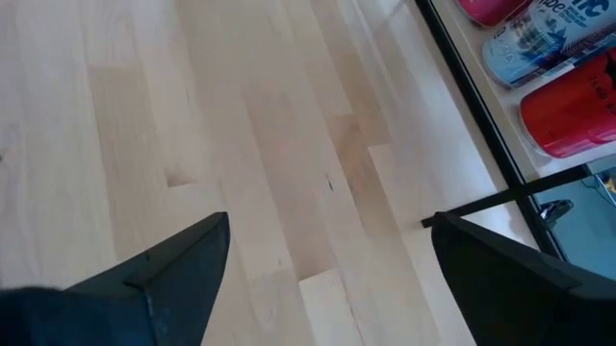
distance camera the surface at (553, 245)
Measure in centimetres. -> 45.5
Work out which of the surface at (24, 131) and the surface at (327, 30) is closer to the camera. -> surface at (24, 131)
How far away does the surface at (558, 32) sit from the point where this was shot in centimetres? -> 24.1
How much distance separates the camera from the surface at (287, 200) in centimetres? -> 32.4
Give the 3D distance separating the surface at (287, 200) and the surface at (327, 30). Measure in centimetres. -> 26.8
